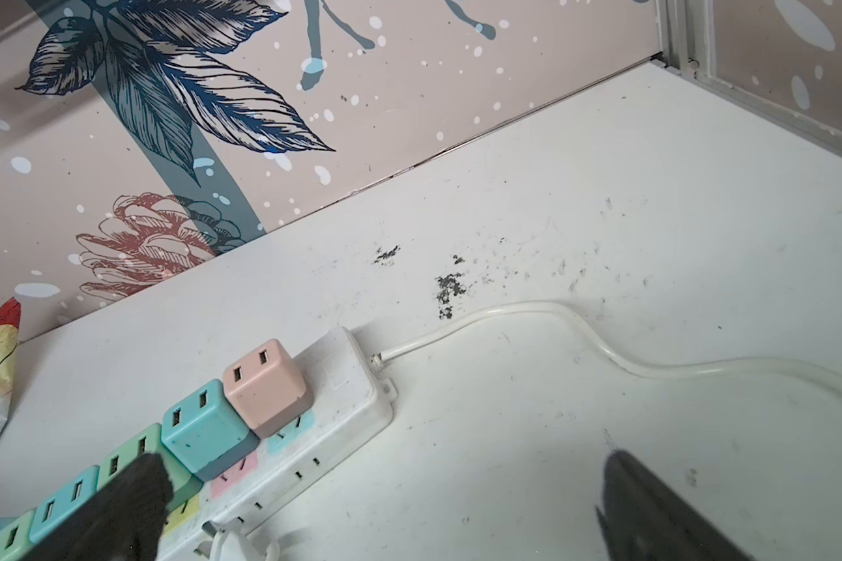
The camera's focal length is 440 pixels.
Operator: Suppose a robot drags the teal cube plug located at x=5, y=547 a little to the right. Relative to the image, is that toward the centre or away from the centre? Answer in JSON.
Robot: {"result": "toward the centre"}
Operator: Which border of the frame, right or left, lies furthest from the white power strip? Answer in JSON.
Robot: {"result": "right"}
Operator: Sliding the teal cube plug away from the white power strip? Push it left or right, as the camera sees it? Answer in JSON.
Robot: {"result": "left"}
